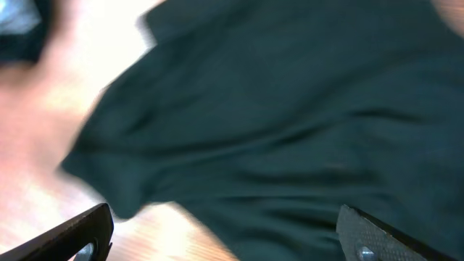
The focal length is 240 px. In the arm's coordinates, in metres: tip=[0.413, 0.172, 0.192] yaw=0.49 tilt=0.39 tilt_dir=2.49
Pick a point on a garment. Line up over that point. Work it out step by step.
Garment: pixel (283, 117)
Where the gripper would land: (258, 145)
Offset right in the image ~ 0.028 m
Offset up in the image ~ 0.036 m
Image right, in the arm's axes = (cos(yaw), sin(yaw)) = (cos(0.49), sin(0.49)) = (0.882, 0.471)
Image up, in the arm's axes = (-sin(yaw), cos(yaw)) = (-0.471, 0.882)
Move = offset right * image right + offset up * image up = 0.028 * (0.882, 0.471) + 0.036 * (-0.471, 0.882) = (0.008, 0.045) m
Goal = tip + move = (0.413, 0.172) + (0.008, 0.045) = (0.421, 0.217) m
Length of the move = sqrt(0.008**2 + 0.045**2) = 0.046 m
Lined up to begin with (within 0.02 m)? 0.046 >= 0.02, so no
